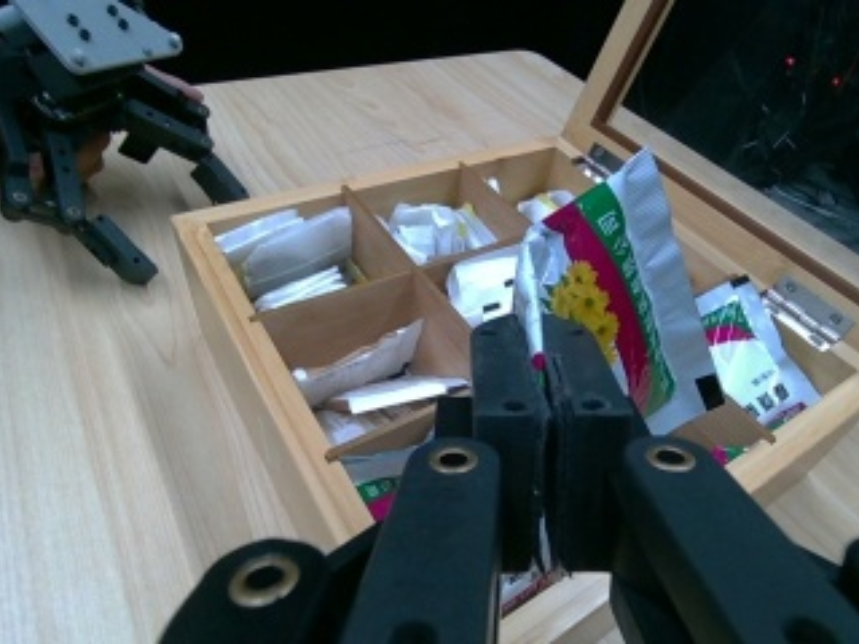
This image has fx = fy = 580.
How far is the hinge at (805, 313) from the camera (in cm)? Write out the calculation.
Real size ≈ 3.6 cm
Edges: (770, 289), (838, 337)
Size in the image = √((838 − 770)² + (337 − 289)²) = 83 px
Depth = focal length × real size / size in the image = 580 × 3.6 / 83 = 25.2 cm
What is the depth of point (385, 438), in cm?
19.0
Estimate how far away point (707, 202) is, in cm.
30.3
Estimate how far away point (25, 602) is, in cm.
20.9
